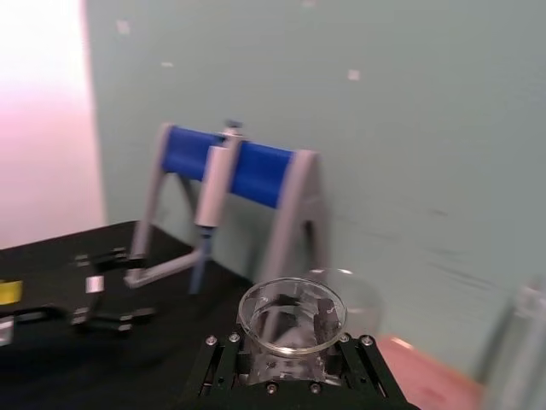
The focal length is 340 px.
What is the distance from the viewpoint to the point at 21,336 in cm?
44.6

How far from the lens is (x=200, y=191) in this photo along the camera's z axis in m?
0.612

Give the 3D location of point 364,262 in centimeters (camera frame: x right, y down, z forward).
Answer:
(12.5, 7.7, 44.8)

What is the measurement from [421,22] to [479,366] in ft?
1.235

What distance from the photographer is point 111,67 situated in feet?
2.724

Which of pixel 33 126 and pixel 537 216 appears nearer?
pixel 537 216

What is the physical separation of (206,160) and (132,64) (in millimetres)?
443

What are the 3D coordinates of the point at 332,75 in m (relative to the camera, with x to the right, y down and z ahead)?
(0.078, -0.165, 0.426)

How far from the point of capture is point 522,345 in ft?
1.108

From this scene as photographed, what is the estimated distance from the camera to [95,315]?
1.082ft

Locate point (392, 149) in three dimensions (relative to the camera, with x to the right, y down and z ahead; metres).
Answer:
(0.142, -0.066, 0.392)

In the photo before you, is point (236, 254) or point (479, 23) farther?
point (236, 254)

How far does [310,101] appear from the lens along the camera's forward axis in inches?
17.94

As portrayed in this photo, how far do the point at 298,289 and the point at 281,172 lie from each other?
0.792ft

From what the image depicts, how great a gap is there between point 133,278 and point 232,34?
434 mm

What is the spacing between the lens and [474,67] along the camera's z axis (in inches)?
12.59

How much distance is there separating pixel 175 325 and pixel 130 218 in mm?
520

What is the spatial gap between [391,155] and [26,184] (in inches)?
36.99

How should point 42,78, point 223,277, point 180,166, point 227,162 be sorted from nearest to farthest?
point 227,162
point 180,166
point 223,277
point 42,78

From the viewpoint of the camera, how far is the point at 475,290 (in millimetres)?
359

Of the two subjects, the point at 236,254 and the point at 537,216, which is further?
the point at 236,254

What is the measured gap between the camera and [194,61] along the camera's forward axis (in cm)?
61.1

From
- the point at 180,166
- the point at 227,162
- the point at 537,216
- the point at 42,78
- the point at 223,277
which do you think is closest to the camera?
the point at 537,216
